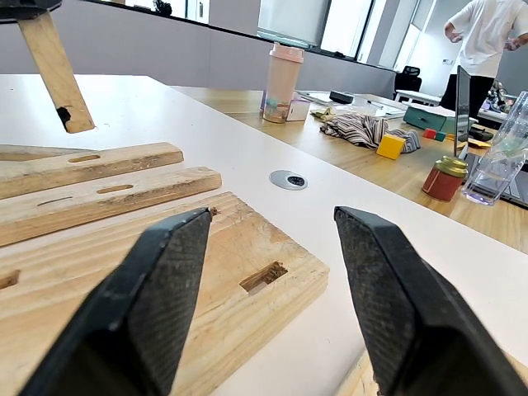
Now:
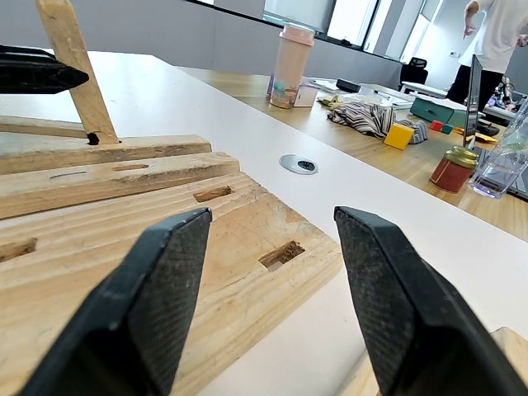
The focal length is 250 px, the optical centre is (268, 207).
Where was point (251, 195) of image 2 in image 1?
[236, 215]
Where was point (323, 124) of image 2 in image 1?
[316, 137]
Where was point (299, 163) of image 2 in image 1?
[288, 179]
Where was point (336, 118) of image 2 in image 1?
[328, 130]
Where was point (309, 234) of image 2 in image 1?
[293, 254]
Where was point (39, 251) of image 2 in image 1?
[21, 283]
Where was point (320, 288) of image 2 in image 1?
[304, 308]
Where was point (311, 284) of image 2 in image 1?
[293, 306]
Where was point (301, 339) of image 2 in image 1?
[283, 364]
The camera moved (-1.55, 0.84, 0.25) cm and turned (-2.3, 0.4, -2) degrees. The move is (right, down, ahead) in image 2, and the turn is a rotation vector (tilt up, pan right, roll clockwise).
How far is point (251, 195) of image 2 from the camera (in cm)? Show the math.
Match in image 1: (236, 215)
Lens distortion: small
Corrected for the turn = (236, 215) rotated by (2.3, -0.4, 2) degrees = (234, 204)
Parallax in x = 234 - 251 = -17 px
Pixels from centre = 234 - 268 = -34 px
Depth = (focal length × move right - pixels from centre × move ahead) / parallax = (250 × (-1.55) - (-34) × 0.25) / (-17) = (-387.5 - (-8.5)) / (-17) = -379 / (-17) = 22.3 cm
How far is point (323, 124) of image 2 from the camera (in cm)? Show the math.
Match in image 1: (316, 137)
Lens distortion: small
Corrected for the turn = (316, 137) rotated by (2.3, -0.4, 2) degrees = (317, 128)
Parallax in x = 317 - 323 = -6 px, too small to triangulate
Depth by eye ≈ 63.7 cm
